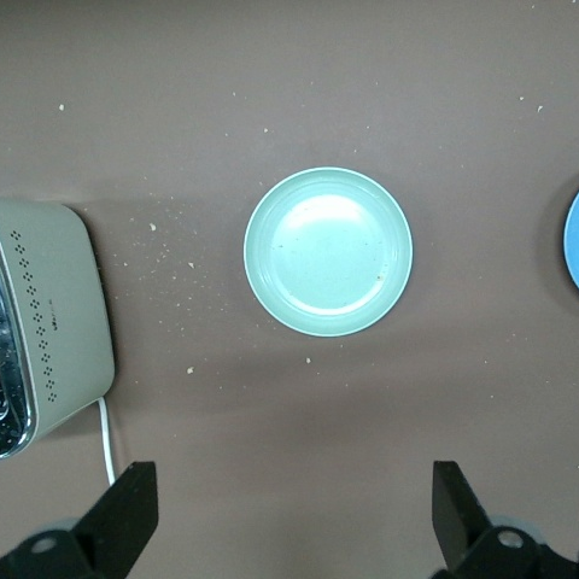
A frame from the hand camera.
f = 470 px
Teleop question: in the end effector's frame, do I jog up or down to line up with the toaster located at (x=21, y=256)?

Move the gripper up.

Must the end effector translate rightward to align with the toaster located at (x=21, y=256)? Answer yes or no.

No.

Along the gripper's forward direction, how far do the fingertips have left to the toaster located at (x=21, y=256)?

27.2 cm ahead.

